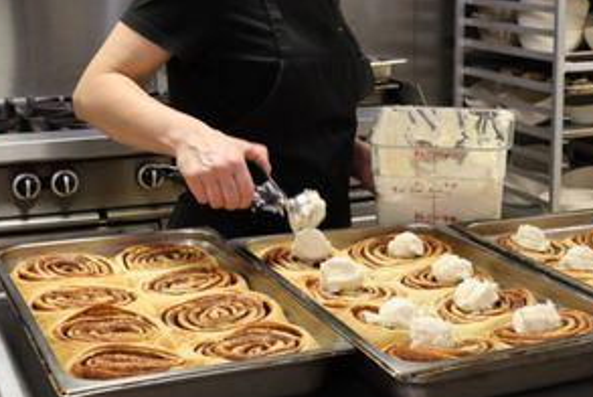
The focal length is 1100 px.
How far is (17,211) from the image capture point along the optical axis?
10.2 feet

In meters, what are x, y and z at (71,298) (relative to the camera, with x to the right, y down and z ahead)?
(-0.30, 0.13, 1.52)

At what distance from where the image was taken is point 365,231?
1815 millimetres

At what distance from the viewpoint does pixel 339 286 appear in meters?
1.55

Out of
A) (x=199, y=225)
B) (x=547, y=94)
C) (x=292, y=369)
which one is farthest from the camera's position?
(x=547, y=94)

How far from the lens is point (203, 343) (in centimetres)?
138

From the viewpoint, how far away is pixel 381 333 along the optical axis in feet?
4.61

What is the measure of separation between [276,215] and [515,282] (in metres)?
0.63

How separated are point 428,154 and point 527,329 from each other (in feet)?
1.93

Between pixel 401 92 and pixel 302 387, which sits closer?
pixel 302 387

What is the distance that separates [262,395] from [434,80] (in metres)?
3.09

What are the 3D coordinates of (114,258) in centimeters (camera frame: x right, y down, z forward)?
(-28, 9, 172)

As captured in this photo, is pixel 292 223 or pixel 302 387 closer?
pixel 302 387

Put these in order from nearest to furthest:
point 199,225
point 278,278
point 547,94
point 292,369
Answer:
1. point 292,369
2. point 278,278
3. point 199,225
4. point 547,94

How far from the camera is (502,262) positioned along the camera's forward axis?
164cm

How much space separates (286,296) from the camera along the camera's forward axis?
4.95 ft

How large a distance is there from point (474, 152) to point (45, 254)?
73cm

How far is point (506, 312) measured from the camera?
1477 mm

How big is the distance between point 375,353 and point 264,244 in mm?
496

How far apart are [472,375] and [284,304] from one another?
0.32 meters

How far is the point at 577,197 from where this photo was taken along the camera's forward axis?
12.2ft

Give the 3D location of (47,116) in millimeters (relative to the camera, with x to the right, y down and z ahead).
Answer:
(-734, -243, 3294)

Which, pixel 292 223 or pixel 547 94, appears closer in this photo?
pixel 292 223
